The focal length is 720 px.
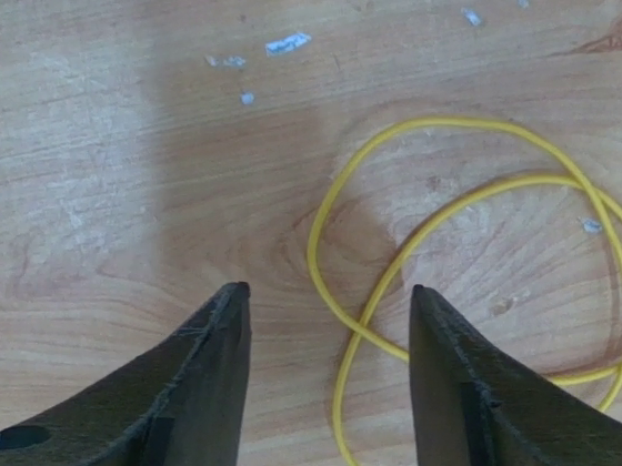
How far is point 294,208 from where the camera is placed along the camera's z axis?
153 millimetres

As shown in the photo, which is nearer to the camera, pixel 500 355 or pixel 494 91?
pixel 500 355

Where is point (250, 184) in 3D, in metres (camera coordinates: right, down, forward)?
(-0.013, -0.010, 0.151)

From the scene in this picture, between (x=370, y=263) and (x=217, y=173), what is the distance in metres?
0.04

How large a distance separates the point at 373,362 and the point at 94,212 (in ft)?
0.23

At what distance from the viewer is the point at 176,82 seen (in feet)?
0.47

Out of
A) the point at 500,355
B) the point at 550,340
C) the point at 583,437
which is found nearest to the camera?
the point at 583,437

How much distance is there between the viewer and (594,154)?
15.7 centimetres

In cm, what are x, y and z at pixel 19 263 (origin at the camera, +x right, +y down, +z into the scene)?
(-6.0, 0.6, 15.1)

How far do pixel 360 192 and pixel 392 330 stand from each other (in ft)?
0.11

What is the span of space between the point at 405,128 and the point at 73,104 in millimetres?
67

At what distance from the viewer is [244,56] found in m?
0.14

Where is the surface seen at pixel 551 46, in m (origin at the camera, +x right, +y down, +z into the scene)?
(0.051, -0.039, 0.149)

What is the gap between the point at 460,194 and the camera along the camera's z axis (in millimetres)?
157

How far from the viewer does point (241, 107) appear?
146 millimetres

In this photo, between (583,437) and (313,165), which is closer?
(583,437)

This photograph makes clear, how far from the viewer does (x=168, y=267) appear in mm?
154

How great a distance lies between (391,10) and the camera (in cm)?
14.4

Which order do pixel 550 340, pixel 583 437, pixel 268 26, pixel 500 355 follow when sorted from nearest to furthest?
pixel 583 437 → pixel 500 355 → pixel 268 26 → pixel 550 340

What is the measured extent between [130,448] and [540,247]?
117 mm

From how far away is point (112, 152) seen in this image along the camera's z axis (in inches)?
5.76

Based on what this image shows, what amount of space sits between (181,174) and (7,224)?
3.7 cm
